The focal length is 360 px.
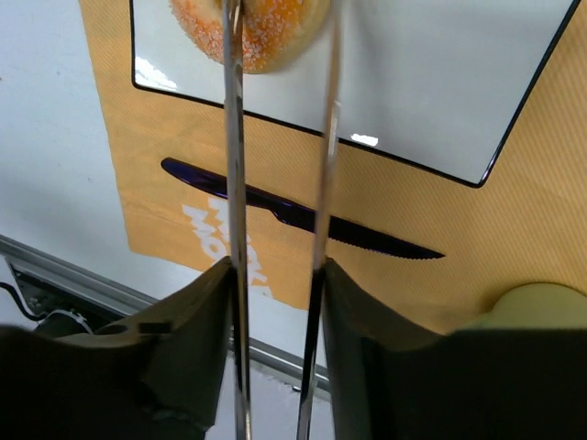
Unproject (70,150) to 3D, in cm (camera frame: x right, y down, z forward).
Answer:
(-19.6, -6.6, 31.2)

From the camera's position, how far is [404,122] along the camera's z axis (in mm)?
190

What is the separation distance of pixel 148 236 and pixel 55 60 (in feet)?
0.51

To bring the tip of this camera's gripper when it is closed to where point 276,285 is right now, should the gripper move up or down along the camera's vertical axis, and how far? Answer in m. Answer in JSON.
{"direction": "down", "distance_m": 0.035}

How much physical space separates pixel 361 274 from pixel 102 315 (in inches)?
13.98

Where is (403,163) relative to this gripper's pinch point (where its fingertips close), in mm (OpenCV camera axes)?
(71, -53, 63)

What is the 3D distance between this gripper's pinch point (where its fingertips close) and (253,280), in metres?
0.17

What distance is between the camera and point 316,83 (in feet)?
0.64

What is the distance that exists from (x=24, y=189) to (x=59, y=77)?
0.525ft

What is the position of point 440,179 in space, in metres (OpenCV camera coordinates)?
(0.086, -0.027, 0.210)

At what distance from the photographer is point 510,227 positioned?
0.21 m

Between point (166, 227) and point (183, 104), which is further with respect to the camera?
point (166, 227)

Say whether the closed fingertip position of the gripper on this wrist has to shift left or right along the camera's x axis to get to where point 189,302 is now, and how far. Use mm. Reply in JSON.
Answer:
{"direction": "left", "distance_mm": 21}

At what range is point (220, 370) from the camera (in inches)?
5.06

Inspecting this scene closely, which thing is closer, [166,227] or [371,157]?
[371,157]

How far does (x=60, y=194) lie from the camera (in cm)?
35.1

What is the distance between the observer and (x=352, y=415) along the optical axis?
0.08 metres

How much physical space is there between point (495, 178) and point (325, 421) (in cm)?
32.7

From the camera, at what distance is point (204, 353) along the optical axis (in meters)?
0.10

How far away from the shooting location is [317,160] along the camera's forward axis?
23.1 cm

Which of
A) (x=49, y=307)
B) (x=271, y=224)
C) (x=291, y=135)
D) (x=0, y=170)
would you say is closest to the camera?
(x=291, y=135)

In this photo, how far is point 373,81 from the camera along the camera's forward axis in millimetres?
185

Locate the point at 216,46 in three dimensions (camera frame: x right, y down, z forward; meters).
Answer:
(-0.036, -0.084, 0.167)

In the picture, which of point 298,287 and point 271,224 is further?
point 298,287

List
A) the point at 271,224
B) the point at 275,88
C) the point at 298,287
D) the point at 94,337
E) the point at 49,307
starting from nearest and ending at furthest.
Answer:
the point at 94,337, the point at 275,88, the point at 271,224, the point at 298,287, the point at 49,307

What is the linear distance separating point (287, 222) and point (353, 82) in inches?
4.44

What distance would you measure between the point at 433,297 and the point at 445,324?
0.03 metres
